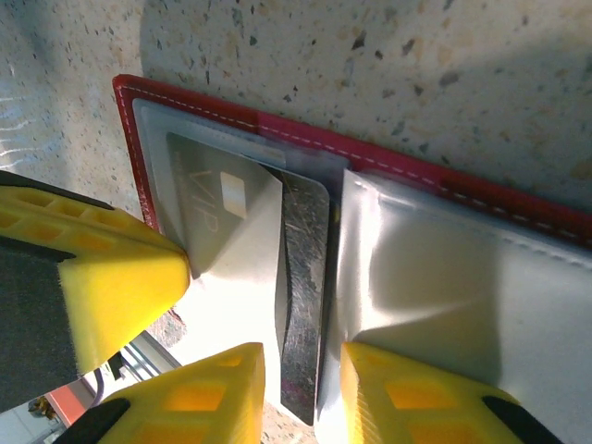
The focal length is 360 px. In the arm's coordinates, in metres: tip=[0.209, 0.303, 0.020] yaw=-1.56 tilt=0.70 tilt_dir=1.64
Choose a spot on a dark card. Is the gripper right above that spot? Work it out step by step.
Dark card: at (301, 306)
Where the gripper would land: (318, 344)
Error right in the image ≈ -0.006 m
Error up in the image ≈ 0.010 m
Image right, in the arm's axes = (cos(yaw), sin(yaw)) = (cos(-1.56), sin(-1.56)) = (0.011, -1.000)
Image up, in the arm's axes = (-sin(yaw), cos(yaw)) = (1.000, 0.011)
Move = error right × image right + error up × image up = -0.006 × (0.011, -1.000) + 0.010 × (1.000, 0.011) = (0.010, 0.006) m
Goal = tip + move = (0.209, 0.303) + (0.010, 0.006) = (0.219, 0.309) m
Distance to move = √(0.010² + 0.006²) = 0.012 m
Lined up (within 0.02 m)? 0.012 < 0.02, so yes
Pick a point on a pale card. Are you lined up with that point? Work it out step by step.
Pale card: at (231, 231)
Where the gripper would land: (318, 344)
Error right in the image ≈ -0.031 m
Error up in the image ≈ 0.024 m
Image right, in the arm's axes = (cos(yaw), sin(yaw)) = (cos(-1.56), sin(-1.56)) = (0.011, -1.000)
Image up, in the arm's axes = (-sin(yaw), cos(yaw)) = (1.000, 0.011)
Move = error right × image right + error up × image up = -0.031 × (0.011, -1.000) + 0.024 × (1.000, 0.011) = (0.024, 0.031) m
Goal = tip + move = (0.209, 0.303) + (0.024, 0.031) = (0.233, 0.334) m
Distance to move = √(0.024² + 0.031²) = 0.039 m
Lined up (within 0.02 m)? 0.039 ≥ 0.02, so no
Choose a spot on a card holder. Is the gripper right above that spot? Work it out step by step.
Card holder: at (388, 159)
Where the gripper would land: (318, 344)
Error right in the image ≈ 0.014 m
Error up in the image ≈ 0.054 m
Image right, in the arm's axes = (cos(yaw), sin(yaw)) = (cos(-1.56), sin(-1.56)) = (0.011, -1.000)
Image up, in the arm's axes = (-sin(yaw), cos(yaw)) = (1.000, 0.011)
Move = error right × image right + error up × image up = 0.014 × (0.011, -1.000) + 0.054 × (1.000, 0.011) = (0.054, -0.013) m
Goal = tip + move = (0.209, 0.303) + (0.054, -0.013) = (0.263, 0.290) m
Distance to move = √(0.054² + (-0.013)²) = 0.056 m
Lined up (within 0.02 m)? 0.056 ≥ 0.02, so no
